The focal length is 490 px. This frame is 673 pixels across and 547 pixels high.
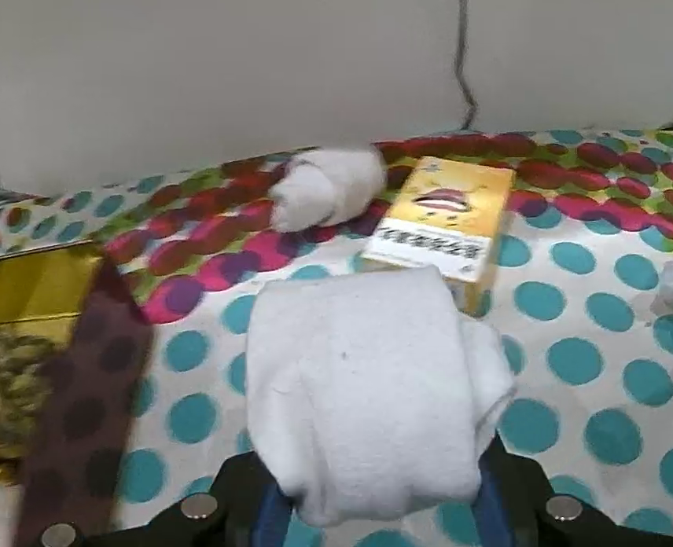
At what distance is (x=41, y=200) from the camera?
0.341m

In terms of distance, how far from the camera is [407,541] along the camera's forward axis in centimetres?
14.3

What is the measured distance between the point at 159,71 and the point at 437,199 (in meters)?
0.209

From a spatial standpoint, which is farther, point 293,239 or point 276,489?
point 293,239

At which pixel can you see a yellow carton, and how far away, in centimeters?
(440, 229), 20.6 centimeters

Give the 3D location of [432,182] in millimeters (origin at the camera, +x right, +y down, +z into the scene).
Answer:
(47, -45, 233)

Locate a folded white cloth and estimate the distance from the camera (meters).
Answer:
(368, 395), 0.089 meters

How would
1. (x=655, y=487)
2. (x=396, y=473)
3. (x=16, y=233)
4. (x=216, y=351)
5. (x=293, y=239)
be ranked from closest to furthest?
(x=396, y=473)
(x=655, y=487)
(x=216, y=351)
(x=293, y=239)
(x=16, y=233)

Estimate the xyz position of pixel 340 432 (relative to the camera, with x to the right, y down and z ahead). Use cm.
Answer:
(0.0, 2.9, 8.5)

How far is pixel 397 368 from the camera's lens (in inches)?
3.63

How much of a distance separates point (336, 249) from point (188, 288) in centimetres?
8.1

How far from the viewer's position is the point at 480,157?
0.295m

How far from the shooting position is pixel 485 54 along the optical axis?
0.283 metres

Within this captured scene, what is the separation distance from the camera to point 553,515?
0.068 m

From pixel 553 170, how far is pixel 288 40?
0.187 metres

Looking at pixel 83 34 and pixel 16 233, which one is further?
pixel 16 233

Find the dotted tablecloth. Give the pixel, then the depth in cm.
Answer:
[586, 371], 17.7 cm

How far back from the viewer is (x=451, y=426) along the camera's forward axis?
0.282ft

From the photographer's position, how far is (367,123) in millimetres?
323

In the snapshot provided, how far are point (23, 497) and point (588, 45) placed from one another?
382mm
